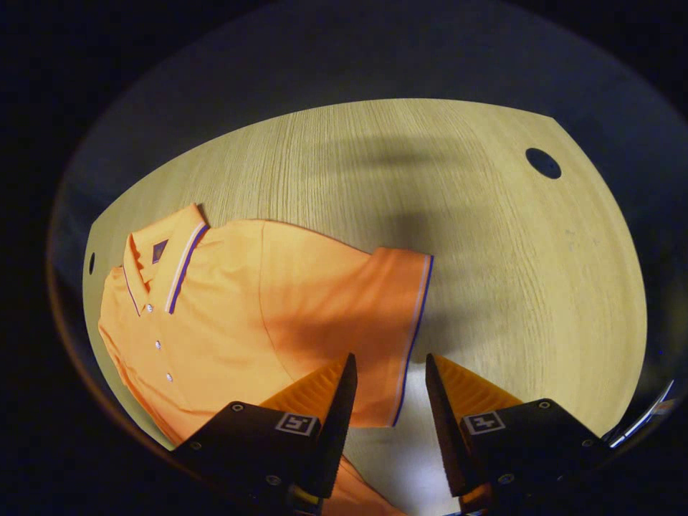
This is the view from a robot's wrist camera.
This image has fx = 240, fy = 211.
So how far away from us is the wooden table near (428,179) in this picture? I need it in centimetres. 18
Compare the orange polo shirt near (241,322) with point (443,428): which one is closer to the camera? point (443,428)
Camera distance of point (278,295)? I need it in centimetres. 17
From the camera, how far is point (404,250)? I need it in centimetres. 16
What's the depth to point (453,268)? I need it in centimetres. 15
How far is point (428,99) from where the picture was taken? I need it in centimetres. 22
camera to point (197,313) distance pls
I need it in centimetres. 17
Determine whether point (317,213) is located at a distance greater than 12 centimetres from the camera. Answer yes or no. yes
